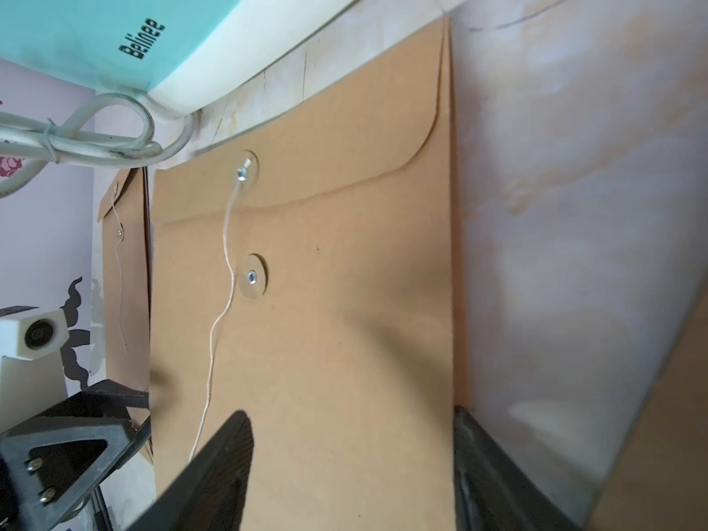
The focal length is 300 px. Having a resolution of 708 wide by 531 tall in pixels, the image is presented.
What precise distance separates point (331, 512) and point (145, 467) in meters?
0.326

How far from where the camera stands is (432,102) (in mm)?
98

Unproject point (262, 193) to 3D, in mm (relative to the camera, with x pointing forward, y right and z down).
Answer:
(163, -51, -38)

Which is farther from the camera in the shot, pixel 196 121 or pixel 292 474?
pixel 196 121

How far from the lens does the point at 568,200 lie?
0.084 m

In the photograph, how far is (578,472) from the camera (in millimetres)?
85

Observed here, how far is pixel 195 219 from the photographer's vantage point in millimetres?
224

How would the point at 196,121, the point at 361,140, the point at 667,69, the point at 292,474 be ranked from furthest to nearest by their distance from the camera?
the point at 196,121 > the point at 292,474 > the point at 361,140 > the point at 667,69

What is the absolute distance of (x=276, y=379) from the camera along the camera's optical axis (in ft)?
0.519

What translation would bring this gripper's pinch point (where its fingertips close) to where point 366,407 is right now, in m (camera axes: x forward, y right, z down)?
(0.023, 0.007, 0.005)

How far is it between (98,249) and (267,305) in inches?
22.24

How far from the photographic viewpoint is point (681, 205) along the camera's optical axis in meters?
0.071

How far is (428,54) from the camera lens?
0.326ft

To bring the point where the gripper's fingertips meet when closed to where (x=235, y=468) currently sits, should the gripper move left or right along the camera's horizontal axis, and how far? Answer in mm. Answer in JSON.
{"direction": "left", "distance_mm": 31}

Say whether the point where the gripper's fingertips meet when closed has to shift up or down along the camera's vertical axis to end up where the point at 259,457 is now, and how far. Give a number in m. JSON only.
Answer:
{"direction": "down", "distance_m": 0.053}

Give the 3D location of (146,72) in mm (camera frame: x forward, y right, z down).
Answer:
(184, -134, -116)

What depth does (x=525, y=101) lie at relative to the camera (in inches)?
3.53

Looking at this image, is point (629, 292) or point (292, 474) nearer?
point (629, 292)

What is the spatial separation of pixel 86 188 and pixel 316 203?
29.10 inches

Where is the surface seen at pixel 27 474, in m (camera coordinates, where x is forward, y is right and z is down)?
(0.188, -0.209, 0.125)

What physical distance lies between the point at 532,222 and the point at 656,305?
1.30 inches

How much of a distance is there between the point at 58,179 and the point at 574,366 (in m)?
0.845

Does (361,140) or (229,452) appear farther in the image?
(361,140)

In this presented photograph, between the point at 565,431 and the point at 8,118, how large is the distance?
0.303 metres

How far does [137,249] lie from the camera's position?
1.144 feet

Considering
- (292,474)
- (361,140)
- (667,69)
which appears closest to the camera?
(667,69)

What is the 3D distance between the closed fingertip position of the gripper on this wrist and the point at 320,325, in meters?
0.047
